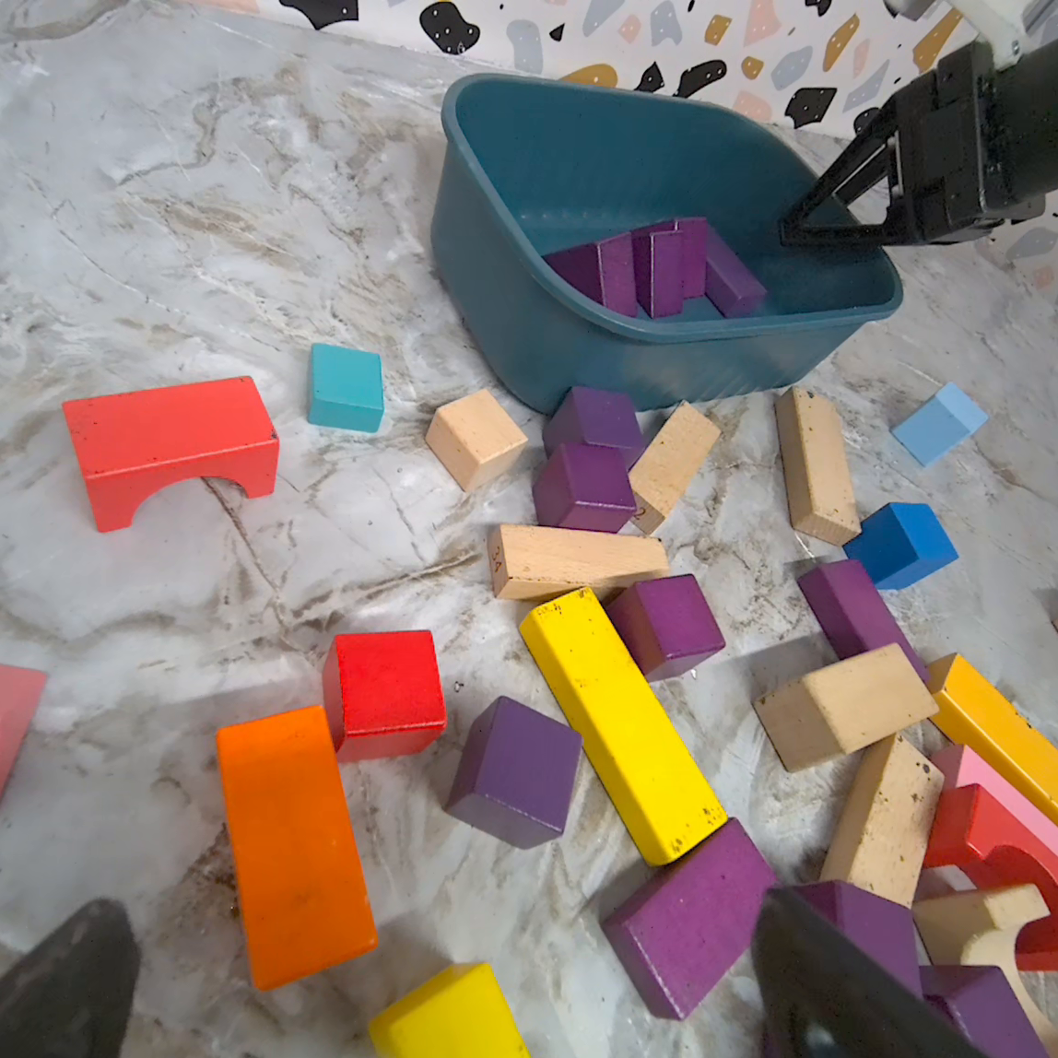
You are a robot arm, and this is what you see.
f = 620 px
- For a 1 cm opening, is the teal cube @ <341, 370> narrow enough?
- No.
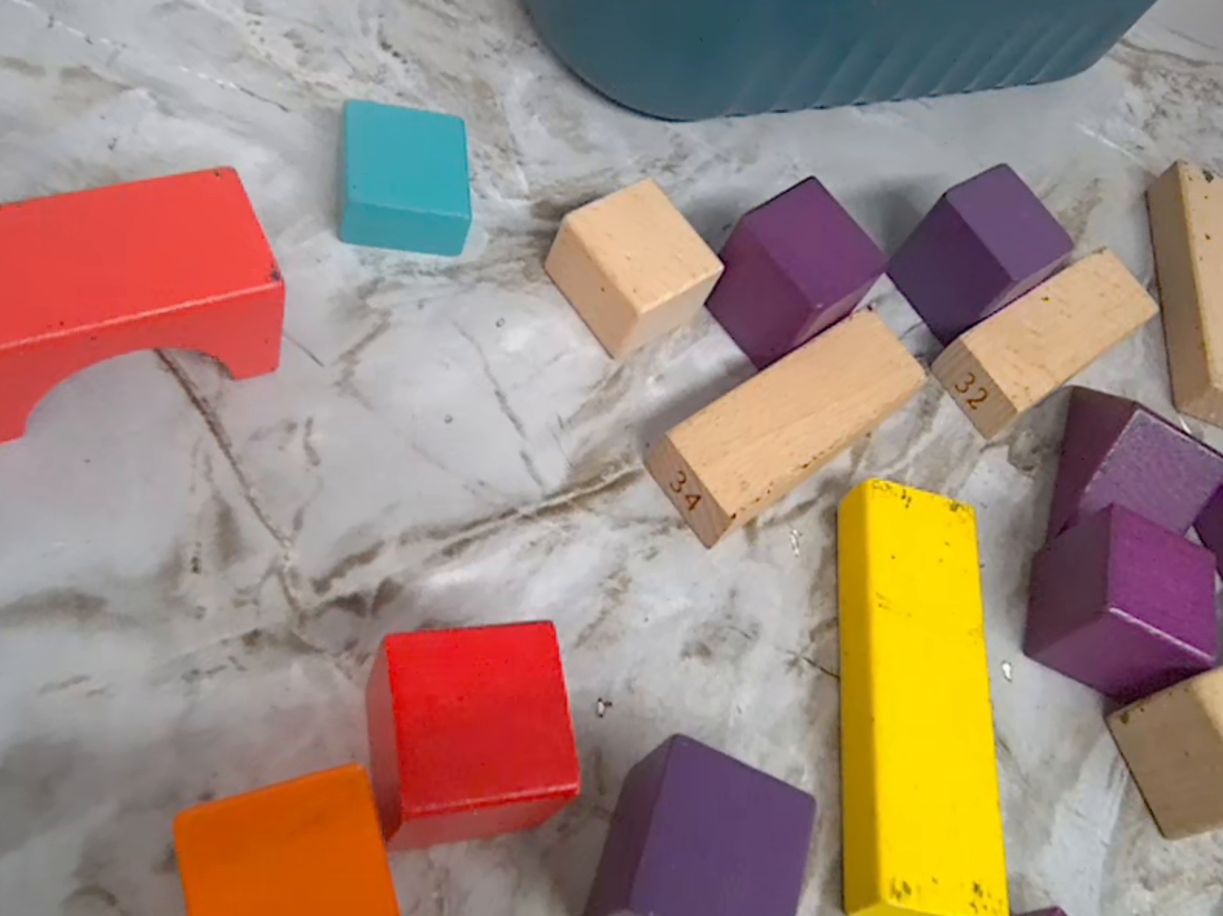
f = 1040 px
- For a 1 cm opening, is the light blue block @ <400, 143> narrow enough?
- No.
